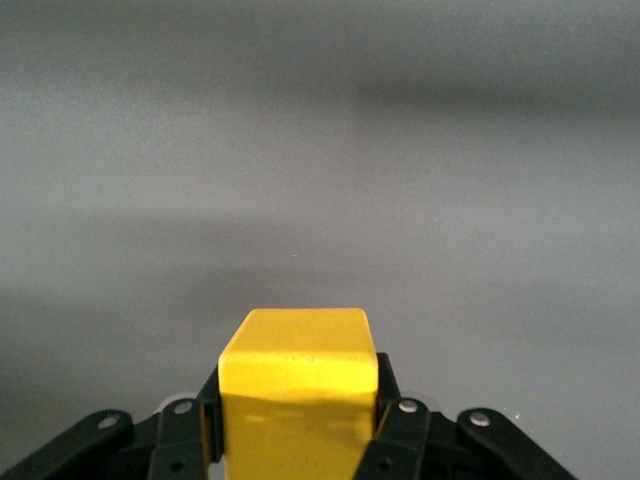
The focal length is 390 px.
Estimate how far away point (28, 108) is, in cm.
39.1
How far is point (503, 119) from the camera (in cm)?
36.1
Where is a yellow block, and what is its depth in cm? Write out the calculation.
Location: (298, 369)
Edges: (221, 394), (375, 394)
Size in pixels = 375 - 221 = 154 px
True size ~ 4.9 cm
Depth = focal length * true size / size in pixels = 390 * 4.9 / 154 = 12.4 cm
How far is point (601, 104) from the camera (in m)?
0.35
